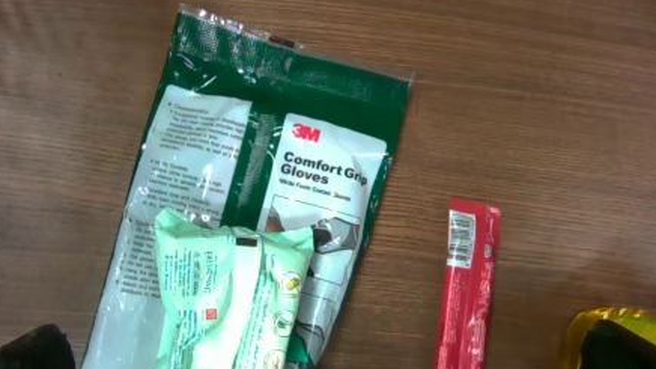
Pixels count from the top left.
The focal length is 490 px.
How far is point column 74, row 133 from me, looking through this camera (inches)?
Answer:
10.8 inches.
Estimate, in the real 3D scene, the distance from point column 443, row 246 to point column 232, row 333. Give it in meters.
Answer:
0.132 meters.
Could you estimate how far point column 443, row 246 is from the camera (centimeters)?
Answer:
29.2 centimeters.
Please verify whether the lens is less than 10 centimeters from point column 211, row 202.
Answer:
No.
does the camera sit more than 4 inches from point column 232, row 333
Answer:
Yes.
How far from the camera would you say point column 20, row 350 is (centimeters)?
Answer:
7.9 centimeters.
